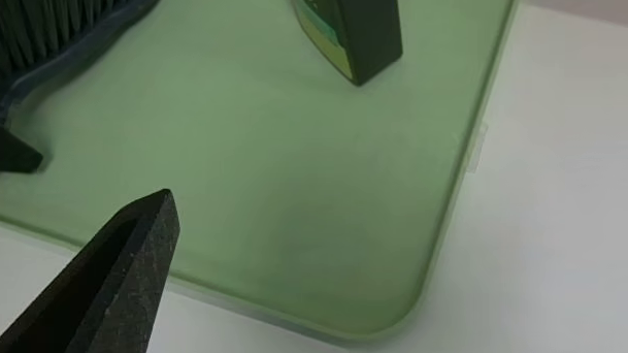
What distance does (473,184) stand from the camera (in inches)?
14.01

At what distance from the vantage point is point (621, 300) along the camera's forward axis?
316mm

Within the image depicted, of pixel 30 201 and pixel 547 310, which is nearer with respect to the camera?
pixel 547 310

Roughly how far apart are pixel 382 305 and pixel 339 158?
87 millimetres

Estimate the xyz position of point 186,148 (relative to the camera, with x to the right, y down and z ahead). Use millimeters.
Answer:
(-72, -15, 395)

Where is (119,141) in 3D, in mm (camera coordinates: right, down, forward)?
(-112, -19, 405)

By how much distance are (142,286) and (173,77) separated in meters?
0.323

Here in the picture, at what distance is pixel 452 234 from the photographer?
1.137 ft

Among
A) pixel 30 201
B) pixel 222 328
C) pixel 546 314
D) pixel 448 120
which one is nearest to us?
pixel 546 314

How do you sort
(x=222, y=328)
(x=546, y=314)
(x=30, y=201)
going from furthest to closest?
1. (x=30, y=201)
2. (x=222, y=328)
3. (x=546, y=314)

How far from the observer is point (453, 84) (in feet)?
1.250

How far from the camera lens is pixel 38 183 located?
40.3 cm

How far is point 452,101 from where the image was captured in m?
0.377

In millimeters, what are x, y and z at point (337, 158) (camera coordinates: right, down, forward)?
(14, -9, 375)

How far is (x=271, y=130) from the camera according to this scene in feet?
1.278

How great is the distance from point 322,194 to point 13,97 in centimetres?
19.2

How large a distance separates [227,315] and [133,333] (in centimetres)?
25.3

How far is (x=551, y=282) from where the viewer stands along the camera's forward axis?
0.327 metres

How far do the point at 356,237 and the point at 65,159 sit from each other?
0.180m

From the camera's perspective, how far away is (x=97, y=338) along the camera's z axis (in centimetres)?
8.7

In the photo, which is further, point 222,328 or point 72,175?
point 72,175

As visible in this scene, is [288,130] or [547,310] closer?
[547,310]

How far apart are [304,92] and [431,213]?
0.105 metres
